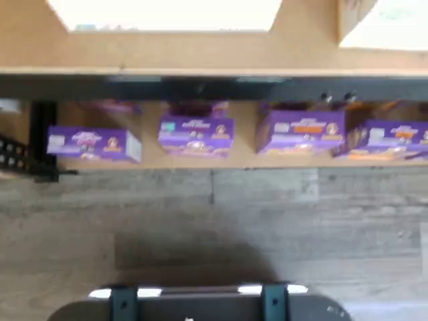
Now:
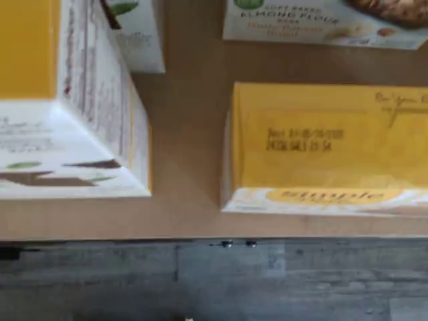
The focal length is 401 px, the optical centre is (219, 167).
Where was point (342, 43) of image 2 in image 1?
out of view
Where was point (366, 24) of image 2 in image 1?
out of view
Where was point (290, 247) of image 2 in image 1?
[323, 173]
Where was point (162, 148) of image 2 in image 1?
out of view
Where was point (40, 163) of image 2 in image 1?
out of view
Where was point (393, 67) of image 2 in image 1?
out of view
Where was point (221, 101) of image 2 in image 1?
out of view
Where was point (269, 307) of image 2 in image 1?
[302, 229]
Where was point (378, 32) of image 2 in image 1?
out of view
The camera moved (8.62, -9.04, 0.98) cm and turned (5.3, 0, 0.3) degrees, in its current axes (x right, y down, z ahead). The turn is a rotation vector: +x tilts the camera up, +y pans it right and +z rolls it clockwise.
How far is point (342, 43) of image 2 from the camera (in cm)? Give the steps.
Match in image 1: out of view, so can't triangulate
Depth by eye ≈ 31.7 cm
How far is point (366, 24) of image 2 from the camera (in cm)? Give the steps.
Match in image 1: out of view, so can't triangulate
Depth by eye ≈ 29.3 cm
